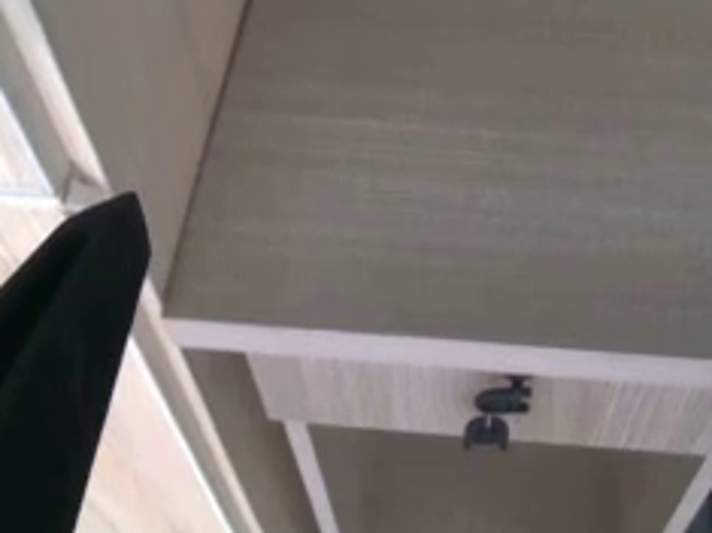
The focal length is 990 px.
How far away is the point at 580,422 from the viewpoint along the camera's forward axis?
22.19 inches

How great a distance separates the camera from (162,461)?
616 mm

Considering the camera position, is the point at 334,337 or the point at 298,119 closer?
the point at 334,337

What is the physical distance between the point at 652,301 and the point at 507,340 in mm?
75

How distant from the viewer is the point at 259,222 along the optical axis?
520 millimetres

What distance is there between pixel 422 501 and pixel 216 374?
0.520 metres

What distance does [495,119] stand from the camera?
1.812 ft

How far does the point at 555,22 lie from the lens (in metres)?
0.593

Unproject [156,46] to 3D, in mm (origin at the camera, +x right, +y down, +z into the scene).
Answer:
(-89, -98, 465)

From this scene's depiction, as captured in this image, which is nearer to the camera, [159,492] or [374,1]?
[374,1]

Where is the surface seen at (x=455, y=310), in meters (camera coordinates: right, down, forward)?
(0.048, 0.022, 0.486)

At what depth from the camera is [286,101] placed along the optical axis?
56.6 cm

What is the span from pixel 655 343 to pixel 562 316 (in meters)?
0.046

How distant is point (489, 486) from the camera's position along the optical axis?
3.476ft

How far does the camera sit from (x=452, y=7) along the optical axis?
602 millimetres

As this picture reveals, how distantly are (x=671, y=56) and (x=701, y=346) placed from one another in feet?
0.633

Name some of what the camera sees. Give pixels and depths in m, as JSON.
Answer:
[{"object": "drawer lock", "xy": [498, 419], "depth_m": 0.531}]

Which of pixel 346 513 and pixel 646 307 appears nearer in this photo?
pixel 646 307
